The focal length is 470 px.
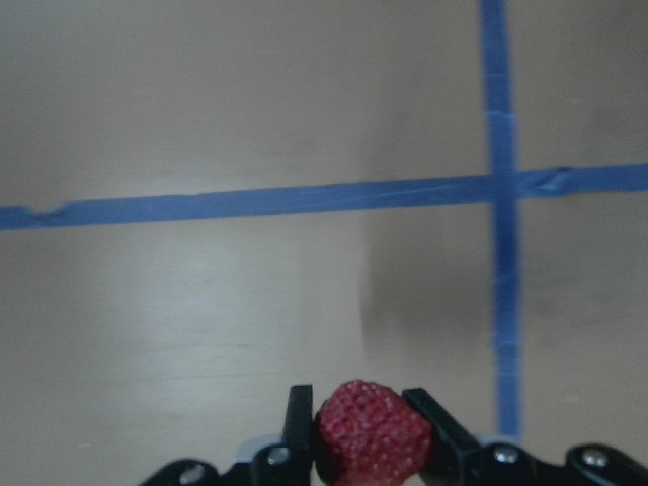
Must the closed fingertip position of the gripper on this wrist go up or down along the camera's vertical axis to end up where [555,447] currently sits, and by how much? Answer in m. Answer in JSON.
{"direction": "down", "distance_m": 0.024}

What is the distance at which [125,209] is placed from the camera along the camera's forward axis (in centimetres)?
18.8

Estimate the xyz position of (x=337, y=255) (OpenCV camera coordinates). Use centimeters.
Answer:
(0.5, 0.4, 18.3)

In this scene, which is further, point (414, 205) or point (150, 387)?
point (150, 387)

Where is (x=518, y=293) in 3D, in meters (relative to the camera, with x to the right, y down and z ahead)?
(0.073, 0.018, 0.178)

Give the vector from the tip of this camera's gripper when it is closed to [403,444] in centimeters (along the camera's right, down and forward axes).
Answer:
(0.8, -0.5, -3.7)

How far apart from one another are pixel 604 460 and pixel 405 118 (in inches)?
4.69

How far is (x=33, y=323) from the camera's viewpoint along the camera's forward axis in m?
0.203

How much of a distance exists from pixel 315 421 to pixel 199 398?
0.086 metres

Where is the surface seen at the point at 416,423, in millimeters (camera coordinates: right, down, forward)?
(25, 48, 127)

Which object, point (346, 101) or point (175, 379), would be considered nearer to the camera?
point (346, 101)

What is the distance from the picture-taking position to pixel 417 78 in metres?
0.167

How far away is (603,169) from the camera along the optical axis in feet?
0.545

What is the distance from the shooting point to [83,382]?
0.677 ft

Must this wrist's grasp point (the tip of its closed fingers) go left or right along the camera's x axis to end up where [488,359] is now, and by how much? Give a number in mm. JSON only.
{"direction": "right", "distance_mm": 52}

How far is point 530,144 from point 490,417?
10.8 cm

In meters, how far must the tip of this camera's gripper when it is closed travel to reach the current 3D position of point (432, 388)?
0.043

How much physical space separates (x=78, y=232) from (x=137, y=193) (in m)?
0.031

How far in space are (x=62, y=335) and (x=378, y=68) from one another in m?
0.171

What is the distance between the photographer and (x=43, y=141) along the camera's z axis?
0.611 ft

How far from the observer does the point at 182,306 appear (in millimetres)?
194

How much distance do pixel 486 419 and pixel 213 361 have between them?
0.115m

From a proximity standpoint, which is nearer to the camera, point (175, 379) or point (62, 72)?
point (62, 72)

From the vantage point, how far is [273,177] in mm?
179

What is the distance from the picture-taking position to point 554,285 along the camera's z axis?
0.176m
